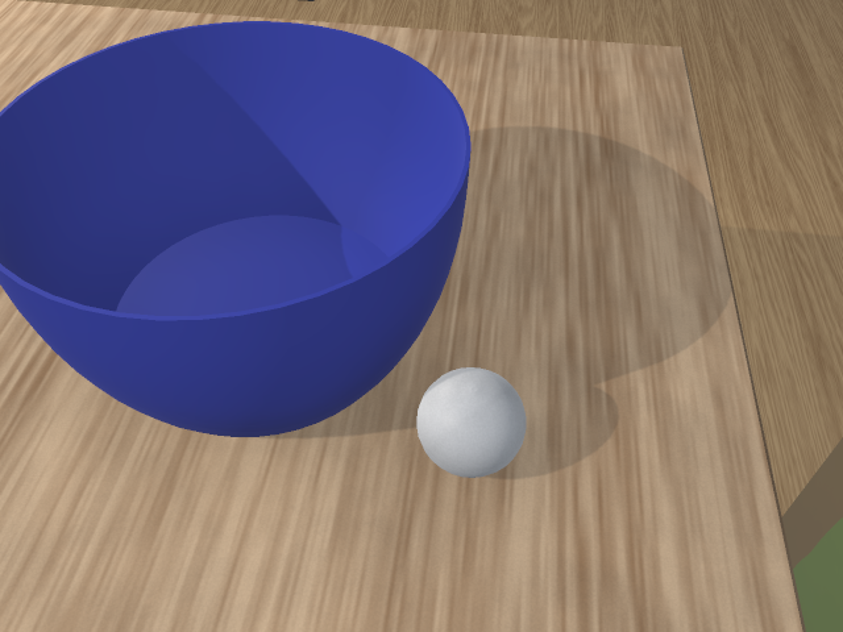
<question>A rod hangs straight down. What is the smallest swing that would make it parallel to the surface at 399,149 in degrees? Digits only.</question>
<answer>11</answer>
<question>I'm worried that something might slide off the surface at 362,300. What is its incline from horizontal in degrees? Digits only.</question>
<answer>89</answer>
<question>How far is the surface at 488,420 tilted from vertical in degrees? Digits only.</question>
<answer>55</answer>
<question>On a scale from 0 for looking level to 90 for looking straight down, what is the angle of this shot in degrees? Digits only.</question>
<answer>48</answer>
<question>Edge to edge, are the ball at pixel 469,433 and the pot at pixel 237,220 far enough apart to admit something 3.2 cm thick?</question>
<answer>no</answer>
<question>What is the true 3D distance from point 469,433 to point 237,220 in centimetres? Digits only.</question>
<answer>17.8</answer>
